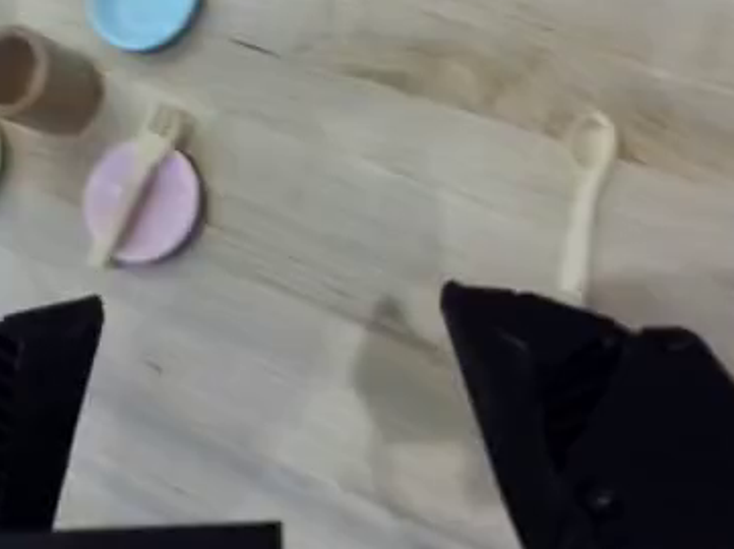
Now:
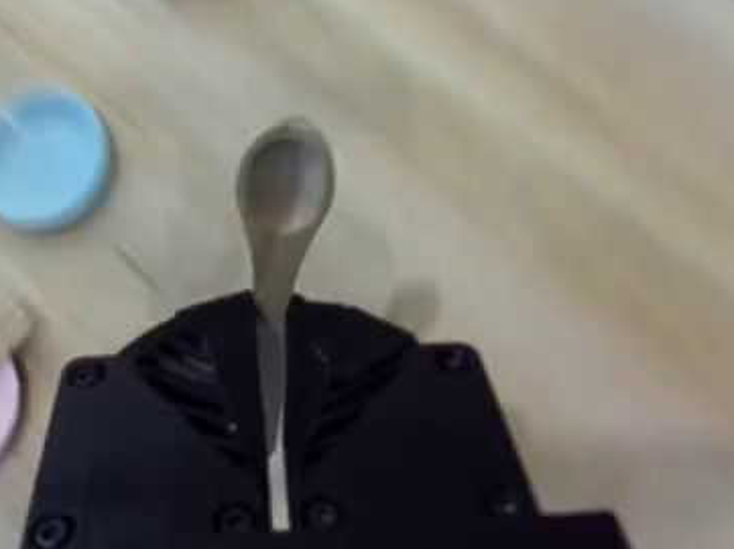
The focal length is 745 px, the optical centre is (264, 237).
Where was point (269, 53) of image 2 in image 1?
out of view
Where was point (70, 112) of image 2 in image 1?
out of view
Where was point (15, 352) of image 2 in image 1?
[179, 147]
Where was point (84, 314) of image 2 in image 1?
[222, 98]
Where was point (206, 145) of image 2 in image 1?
out of view
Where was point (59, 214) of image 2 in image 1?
[174, 27]
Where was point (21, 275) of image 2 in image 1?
[161, 91]
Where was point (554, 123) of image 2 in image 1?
out of view
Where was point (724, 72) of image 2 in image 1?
out of view
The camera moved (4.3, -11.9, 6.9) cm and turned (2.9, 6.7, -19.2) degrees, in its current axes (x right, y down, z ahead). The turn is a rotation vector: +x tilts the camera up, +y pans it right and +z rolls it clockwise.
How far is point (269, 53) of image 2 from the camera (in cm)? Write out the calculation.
Match in image 1: out of view, so can't triangulate
Depth by eye ~ 42.1 cm
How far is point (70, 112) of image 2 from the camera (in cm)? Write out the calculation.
Match in image 1: out of view, so can't triangulate
Depth by eye ~ 42.2 cm
